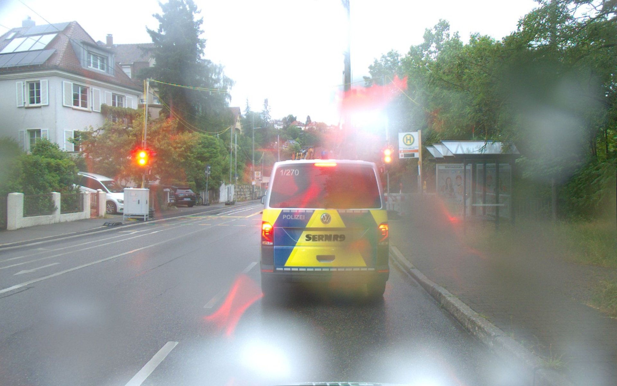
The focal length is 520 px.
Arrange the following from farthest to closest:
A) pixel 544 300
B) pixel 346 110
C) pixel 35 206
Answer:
pixel 346 110 → pixel 35 206 → pixel 544 300

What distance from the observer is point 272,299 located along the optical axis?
693cm

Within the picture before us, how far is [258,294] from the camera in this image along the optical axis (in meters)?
6.92

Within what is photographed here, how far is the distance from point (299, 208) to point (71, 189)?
1768 centimetres

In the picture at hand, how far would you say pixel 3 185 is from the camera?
673 inches

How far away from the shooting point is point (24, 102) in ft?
112

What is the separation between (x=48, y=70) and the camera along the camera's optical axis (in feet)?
109

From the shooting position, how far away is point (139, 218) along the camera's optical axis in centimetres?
2302

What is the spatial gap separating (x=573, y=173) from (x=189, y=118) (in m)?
37.1

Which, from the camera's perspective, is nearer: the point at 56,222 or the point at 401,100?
the point at 56,222

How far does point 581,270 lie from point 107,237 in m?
12.9

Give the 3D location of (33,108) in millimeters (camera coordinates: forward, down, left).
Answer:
(34027, -5060, 18340)

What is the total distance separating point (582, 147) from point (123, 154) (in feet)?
78.5

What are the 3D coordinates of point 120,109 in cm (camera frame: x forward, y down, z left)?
(3752, -552, 1401)

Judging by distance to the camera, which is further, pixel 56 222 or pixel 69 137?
pixel 69 137

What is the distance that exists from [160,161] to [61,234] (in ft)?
39.9

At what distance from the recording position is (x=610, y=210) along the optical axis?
58.7ft

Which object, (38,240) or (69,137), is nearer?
(38,240)

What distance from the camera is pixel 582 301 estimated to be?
6496 millimetres

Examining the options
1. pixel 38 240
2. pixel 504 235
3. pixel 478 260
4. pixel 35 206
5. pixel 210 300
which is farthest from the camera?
pixel 35 206

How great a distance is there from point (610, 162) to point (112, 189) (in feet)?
73.2

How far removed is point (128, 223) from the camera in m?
20.9

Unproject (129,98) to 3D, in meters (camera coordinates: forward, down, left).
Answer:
(40.49, -6.80, 14.34)
